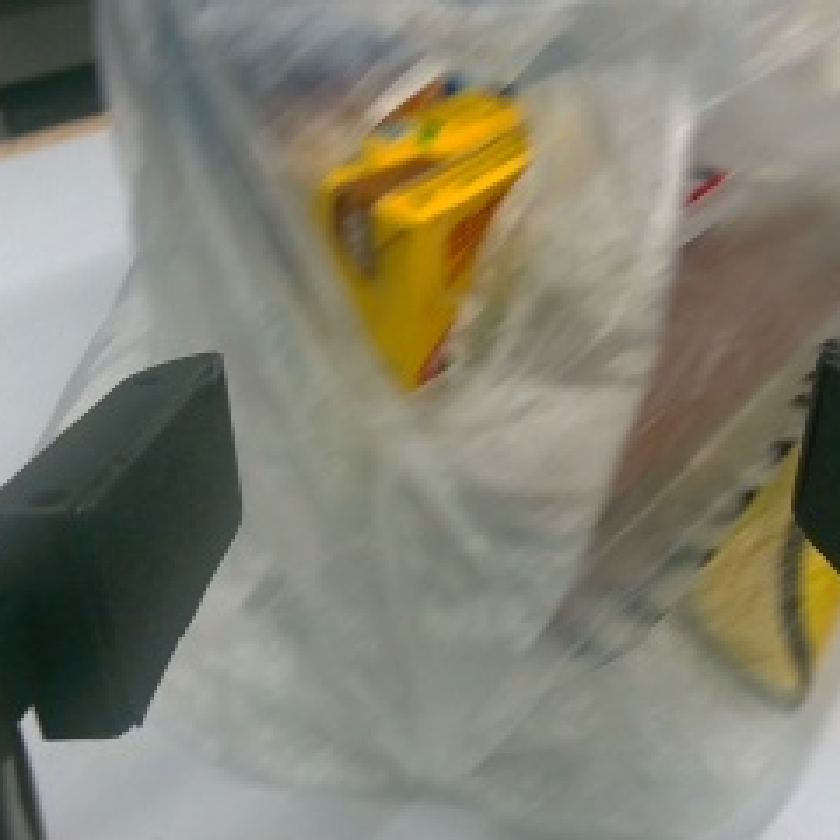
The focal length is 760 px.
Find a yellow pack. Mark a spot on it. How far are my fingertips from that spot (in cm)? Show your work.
Where the fingertips would meet: pixel (502, 387), depth ≈ 10.8 cm
Yellow pack: pixel (411, 201), depth ≈ 16.3 cm
Forward = object depth - fingertip depth = 16.3 - 10.8 = 5.5 cm
Right of the fingertips ≈ -1.7 cm
Down from the fingertips ≈ -4.2 cm
Straight-line distance = √(forward² + right² + down²) = √(5.5² + (-1.7)² + (-4.2)²) = 7.1 cm
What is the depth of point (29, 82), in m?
1.43
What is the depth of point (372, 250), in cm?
16.8
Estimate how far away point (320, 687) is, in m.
0.19
